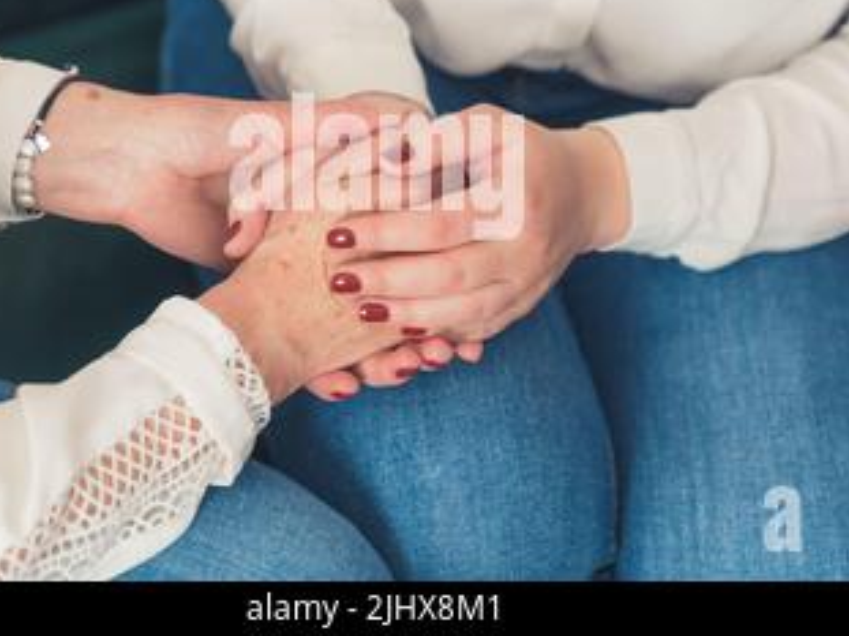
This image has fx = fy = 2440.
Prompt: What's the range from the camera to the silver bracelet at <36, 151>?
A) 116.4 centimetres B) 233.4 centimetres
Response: A)

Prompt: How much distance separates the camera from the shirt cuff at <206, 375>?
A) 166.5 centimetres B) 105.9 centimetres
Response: B)

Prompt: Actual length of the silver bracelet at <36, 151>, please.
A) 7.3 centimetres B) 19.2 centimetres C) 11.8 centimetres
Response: A)

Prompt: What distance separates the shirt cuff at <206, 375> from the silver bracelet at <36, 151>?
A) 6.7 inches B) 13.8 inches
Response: A)

